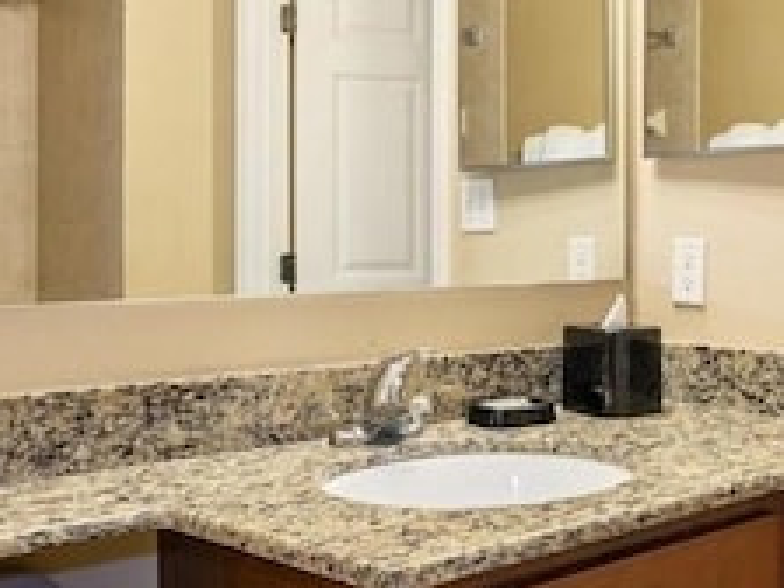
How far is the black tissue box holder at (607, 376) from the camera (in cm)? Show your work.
Edges: (561, 370), (664, 370)
Physical size ≈ 16.7 cm
Size in the image = 664 - 561 = 103 px
Focal length ≈ 1110 px
Depth = focal length · physical size / size in the image = 1110 · 16.7 / 103 = 180.0 cm
